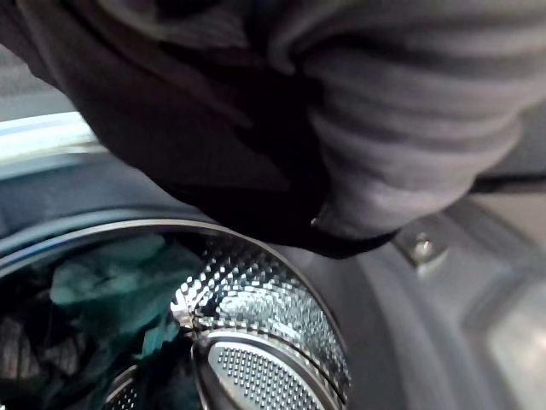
The spot at [514, 354] is at a depth of 103 mm.
The spot at [473, 281] is at a depth of 119 mm.
The Euclidean distance from the spot at [514, 354] to the spot at [503, 219] measures 57 mm.
The spot at [503, 265] lies at roughly 116 mm from the camera.
In camera coordinates, the spot at [503, 219] has a depth of 118 mm.
